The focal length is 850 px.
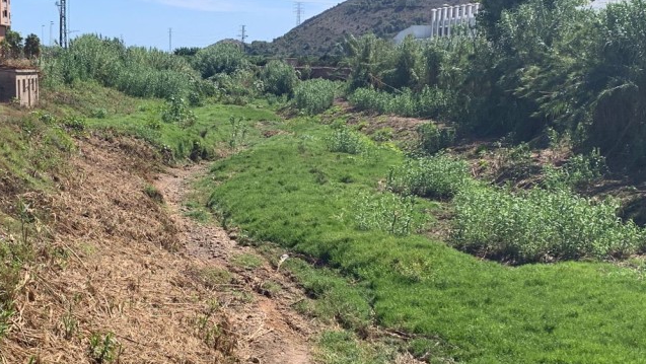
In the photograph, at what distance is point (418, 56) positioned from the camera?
4671 cm

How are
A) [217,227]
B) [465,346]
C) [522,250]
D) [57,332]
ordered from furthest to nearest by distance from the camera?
[217,227]
[522,250]
[465,346]
[57,332]

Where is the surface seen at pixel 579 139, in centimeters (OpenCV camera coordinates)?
(729, -117, 2587)

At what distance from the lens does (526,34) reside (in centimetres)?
3303

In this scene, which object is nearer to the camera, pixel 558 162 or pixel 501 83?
pixel 558 162

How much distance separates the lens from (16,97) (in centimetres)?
2858

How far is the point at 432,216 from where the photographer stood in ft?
60.8

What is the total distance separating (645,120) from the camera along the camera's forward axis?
24.2 metres

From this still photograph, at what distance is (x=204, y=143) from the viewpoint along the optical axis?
29620 millimetres

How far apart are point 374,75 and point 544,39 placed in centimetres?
1819

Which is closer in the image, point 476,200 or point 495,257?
point 495,257

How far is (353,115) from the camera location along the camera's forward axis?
43445mm

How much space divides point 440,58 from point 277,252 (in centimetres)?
2940

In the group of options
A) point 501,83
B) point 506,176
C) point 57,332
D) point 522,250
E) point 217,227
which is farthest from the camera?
point 501,83

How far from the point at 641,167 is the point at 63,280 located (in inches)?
671

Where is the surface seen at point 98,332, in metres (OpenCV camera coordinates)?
(-2.42, 1.62, 8.92)

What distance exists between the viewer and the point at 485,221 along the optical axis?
53.7ft

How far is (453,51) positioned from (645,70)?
16.8m

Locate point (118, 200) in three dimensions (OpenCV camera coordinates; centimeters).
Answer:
(-423, 36, 1724)

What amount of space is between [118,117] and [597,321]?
893 inches

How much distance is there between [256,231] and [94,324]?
8.23m

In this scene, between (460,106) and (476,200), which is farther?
(460,106)

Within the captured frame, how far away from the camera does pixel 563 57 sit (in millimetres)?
28695
